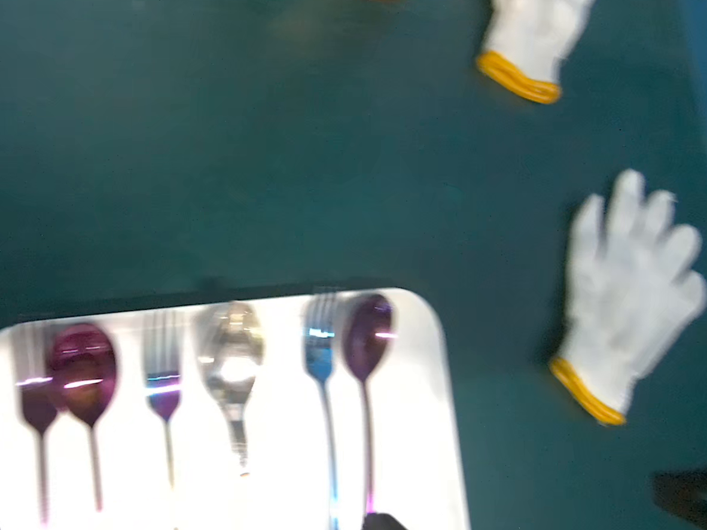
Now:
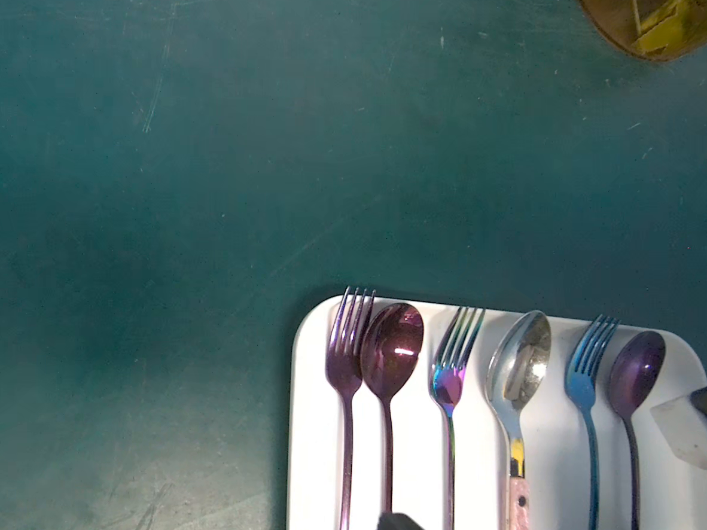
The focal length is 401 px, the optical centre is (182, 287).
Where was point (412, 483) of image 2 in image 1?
[127, 503]
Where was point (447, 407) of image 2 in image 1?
[162, 416]
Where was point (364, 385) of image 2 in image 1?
[65, 412]
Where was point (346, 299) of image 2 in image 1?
[22, 327]
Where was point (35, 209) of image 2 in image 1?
out of view
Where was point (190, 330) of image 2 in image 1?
out of view
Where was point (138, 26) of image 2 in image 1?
out of view
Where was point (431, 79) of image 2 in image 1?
[128, 51]
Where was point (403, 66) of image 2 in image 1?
[91, 41]
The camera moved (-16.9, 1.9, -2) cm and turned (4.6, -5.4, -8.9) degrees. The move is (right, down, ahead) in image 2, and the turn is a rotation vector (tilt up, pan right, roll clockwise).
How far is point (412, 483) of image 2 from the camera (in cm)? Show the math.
In image 1: (127, 503)
Lens distortion: small, but non-square pixels can throw off triangulation
Estimated depth: about 24.6 cm
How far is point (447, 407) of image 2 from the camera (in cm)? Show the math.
In image 1: (162, 416)
Lens distortion: small, but non-square pixels can throw off triangulation
Estimated depth: about 25.2 cm
